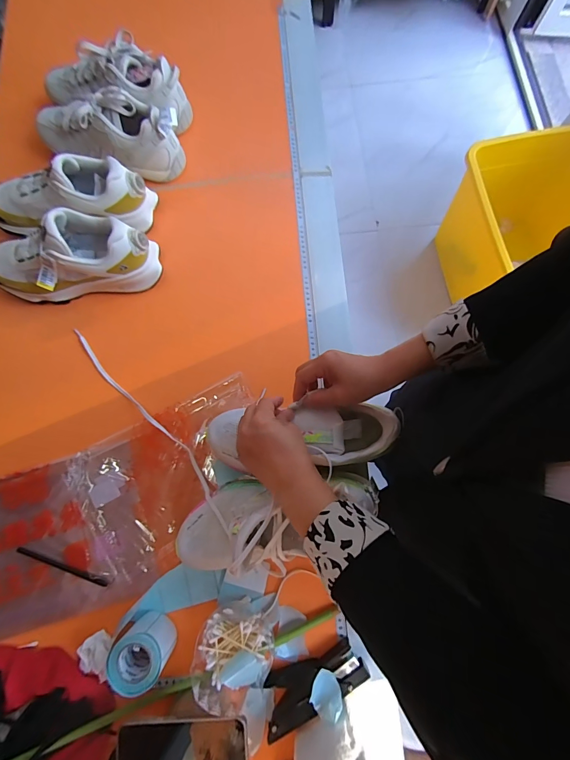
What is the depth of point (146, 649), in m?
0.422
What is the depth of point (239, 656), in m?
0.419
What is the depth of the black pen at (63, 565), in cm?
50.3
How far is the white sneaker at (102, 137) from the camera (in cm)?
59.7
